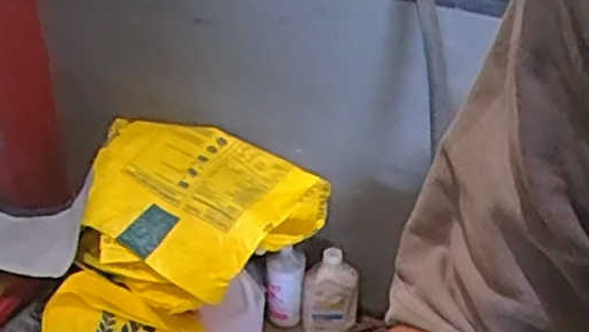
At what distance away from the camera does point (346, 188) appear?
5.102ft

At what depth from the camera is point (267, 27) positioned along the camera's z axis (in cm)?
137.3

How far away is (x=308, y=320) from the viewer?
1577 mm

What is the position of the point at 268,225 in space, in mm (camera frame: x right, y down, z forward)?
(-49, 113, 1377)

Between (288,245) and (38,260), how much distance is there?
1.701ft

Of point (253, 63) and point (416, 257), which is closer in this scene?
point (416, 257)

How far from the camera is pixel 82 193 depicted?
1539 mm

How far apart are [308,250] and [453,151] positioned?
1263mm

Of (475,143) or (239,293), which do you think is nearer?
(475,143)

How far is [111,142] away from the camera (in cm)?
155.3

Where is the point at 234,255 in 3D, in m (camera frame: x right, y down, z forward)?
(-0.112, 0.166, 1.352)

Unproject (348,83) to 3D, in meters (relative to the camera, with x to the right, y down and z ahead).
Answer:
(0.105, -0.162, 1.444)

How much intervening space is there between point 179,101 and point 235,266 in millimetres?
405

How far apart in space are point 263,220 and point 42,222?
0.536 meters

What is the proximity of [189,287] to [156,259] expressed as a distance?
8.8 cm

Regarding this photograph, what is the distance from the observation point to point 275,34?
1.382 metres

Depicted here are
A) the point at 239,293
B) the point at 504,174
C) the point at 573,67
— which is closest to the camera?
the point at 573,67

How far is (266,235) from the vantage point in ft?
4.507

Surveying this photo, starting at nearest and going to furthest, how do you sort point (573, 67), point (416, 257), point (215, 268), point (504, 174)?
point (573, 67) → point (504, 174) → point (416, 257) → point (215, 268)

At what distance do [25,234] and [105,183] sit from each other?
9.42 inches

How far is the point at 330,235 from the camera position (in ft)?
5.285

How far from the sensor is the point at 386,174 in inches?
62.67

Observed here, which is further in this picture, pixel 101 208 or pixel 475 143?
pixel 101 208
